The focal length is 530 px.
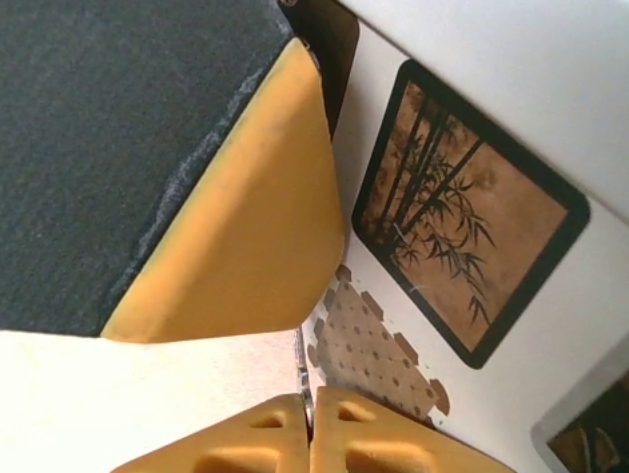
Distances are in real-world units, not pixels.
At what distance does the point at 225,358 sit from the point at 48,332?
0.462 ft

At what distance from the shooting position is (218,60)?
0.173 ft

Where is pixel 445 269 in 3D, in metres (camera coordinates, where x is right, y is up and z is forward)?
(0.017, -0.004, 0.067)

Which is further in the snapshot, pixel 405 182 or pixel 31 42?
pixel 405 182

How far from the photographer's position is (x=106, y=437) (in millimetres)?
175

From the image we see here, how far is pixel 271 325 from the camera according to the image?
7.8 cm

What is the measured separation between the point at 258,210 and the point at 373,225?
24 millimetres

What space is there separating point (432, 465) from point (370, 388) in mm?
25

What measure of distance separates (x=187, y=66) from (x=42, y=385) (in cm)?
17.4

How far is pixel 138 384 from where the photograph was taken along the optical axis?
0.603 feet

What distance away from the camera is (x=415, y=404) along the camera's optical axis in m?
0.082

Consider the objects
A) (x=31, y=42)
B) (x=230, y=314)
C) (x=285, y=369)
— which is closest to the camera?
(x=31, y=42)

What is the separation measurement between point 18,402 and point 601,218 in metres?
0.198

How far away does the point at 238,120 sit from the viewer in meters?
0.055

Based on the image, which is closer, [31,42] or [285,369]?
[31,42]

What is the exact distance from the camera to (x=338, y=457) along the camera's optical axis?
0.070m

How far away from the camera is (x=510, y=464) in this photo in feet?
0.220

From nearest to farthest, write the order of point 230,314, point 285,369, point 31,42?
1. point 31,42
2. point 230,314
3. point 285,369

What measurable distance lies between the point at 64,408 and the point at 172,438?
0.041 meters

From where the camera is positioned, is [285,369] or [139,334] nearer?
[139,334]

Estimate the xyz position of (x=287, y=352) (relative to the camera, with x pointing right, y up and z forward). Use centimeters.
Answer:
(-0.9, -4.0, 18.5)

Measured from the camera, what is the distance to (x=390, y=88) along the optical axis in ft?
0.215

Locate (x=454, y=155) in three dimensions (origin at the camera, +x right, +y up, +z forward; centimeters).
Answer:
(1.6, 0.9, 6.0)
